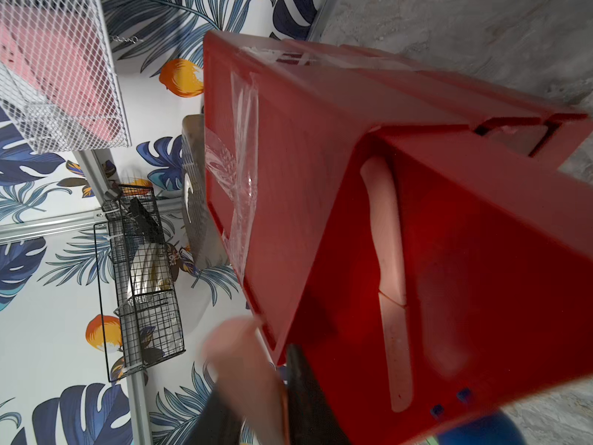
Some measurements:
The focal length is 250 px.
The estimated depth of point (555, 28) from the camera is 209 mm.
distance from point (322, 425) to point (95, 297) is roughly 697 mm
Between point (489, 137) and point (95, 297), the nearer to the camera turns out to be point (489, 137).
A straight line from point (105, 183) to point (77, 114) would be 305 mm long.
Measured from the camera, point (322, 425) is 65 mm away.
